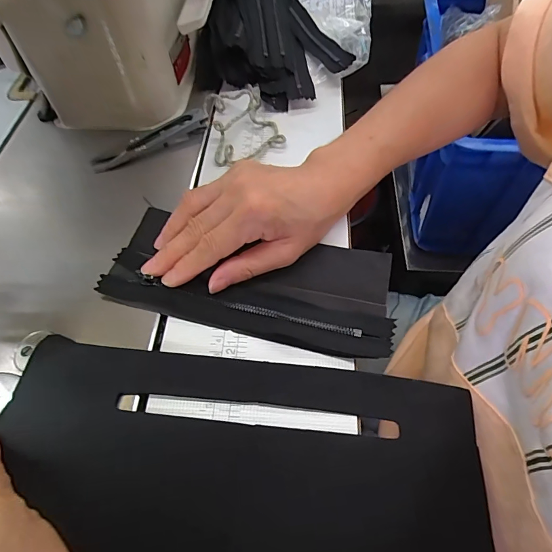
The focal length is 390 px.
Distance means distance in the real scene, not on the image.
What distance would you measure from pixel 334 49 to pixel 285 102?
0.09m

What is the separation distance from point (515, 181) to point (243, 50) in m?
0.34

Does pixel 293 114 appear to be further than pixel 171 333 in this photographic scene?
Yes

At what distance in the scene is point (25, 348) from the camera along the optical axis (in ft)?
0.80

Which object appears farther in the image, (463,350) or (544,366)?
(463,350)

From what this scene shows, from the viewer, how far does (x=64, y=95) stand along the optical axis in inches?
12.94

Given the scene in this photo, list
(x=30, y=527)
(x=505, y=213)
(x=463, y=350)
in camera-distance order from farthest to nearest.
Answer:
1. (x=505, y=213)
2. (x=463, y=350)
3. (x=30, y=527)

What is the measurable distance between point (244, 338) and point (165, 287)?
6.3cm

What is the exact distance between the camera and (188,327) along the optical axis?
0.25m

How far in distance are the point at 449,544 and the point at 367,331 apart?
0.385 ft

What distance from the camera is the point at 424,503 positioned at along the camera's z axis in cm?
21.2

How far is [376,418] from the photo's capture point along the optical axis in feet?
0.70

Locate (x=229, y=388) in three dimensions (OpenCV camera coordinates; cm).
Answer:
(-2.7, 6.5, 22.2)

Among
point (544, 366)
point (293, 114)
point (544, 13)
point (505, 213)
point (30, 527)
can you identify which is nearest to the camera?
point (30, 527)

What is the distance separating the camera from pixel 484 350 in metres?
0.23

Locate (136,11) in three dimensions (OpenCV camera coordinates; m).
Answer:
(-0.106, -0.200, 0.293)

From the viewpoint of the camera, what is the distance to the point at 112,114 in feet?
1.12

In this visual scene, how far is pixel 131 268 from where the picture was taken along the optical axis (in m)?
0.27

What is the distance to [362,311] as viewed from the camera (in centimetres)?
24.0

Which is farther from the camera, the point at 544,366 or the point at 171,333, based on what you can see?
the point at 171,333

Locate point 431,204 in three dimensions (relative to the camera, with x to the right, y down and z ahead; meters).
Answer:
(0.202, -0.093, 0.503)

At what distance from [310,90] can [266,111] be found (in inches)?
1.75

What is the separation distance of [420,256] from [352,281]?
363mm
